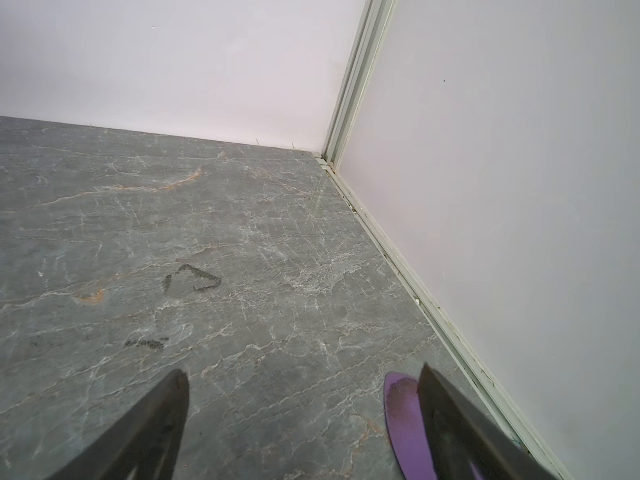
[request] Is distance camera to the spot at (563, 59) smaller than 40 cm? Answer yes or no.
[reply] yes
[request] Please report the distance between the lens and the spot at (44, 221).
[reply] 23.9 cm from the camera.
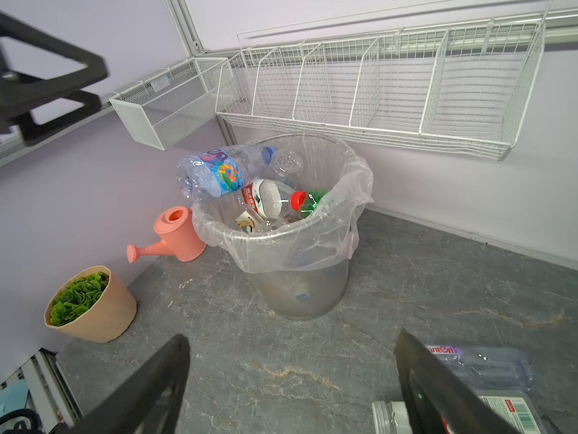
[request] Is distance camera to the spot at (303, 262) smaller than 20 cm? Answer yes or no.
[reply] no
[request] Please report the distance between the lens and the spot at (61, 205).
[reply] 56.8 cm from the camera.
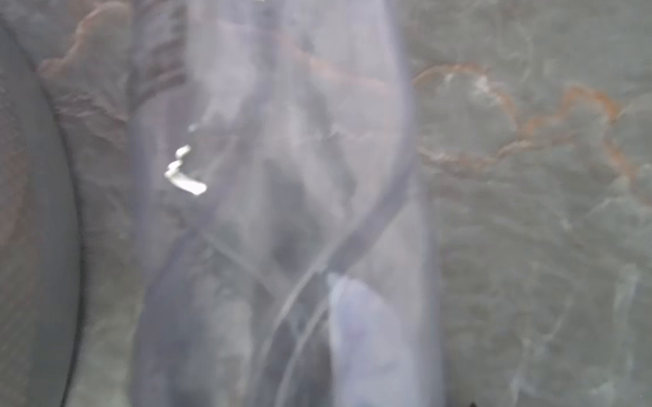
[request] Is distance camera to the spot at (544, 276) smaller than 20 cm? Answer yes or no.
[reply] yes
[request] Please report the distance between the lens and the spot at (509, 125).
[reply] 10.8 cm from the camera.
